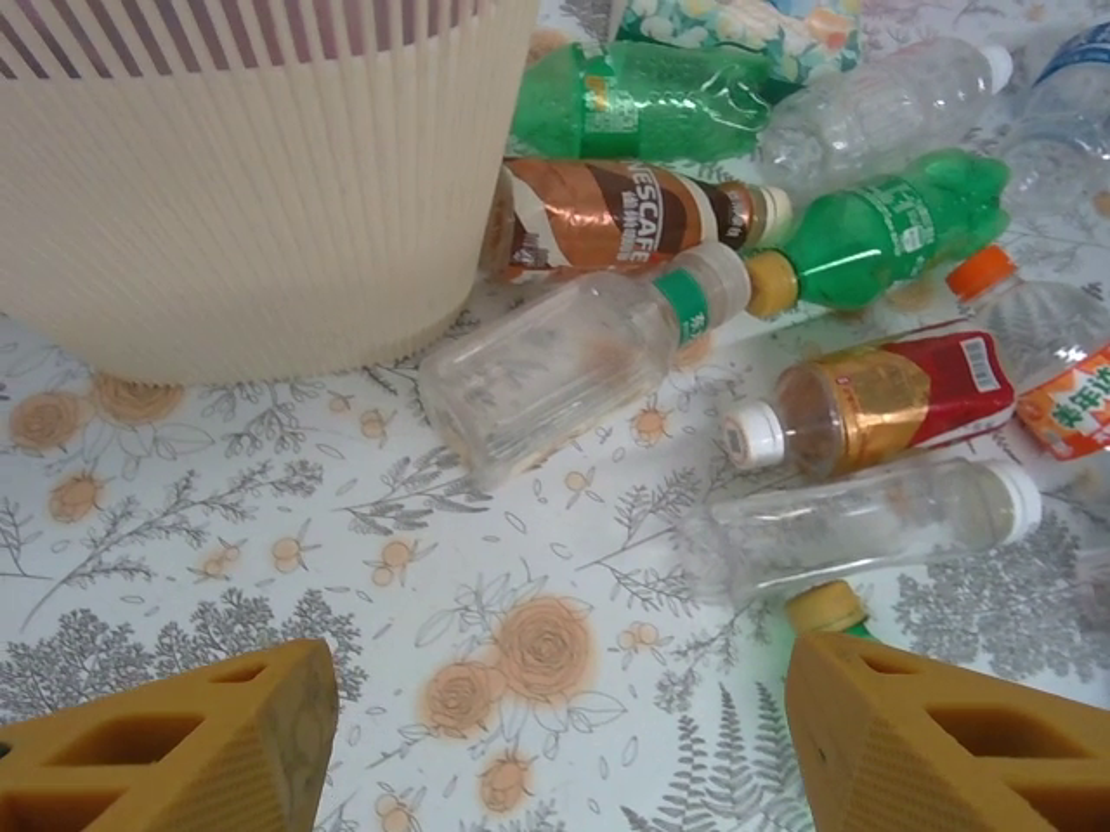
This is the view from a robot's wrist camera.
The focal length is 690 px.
Prompt: What camera-frame translation would place the patterned packet at pixel (807, 39) exactly where the green bottle at pixel (864, 238) is (left/right, up/down, forward/back)?
Response: 0.009 m to the right, 0.126 m down, 0.049 m back

Prompt: Quick check: is the green bottle less than 0.03 m wide? Return a boolean.
Response: false

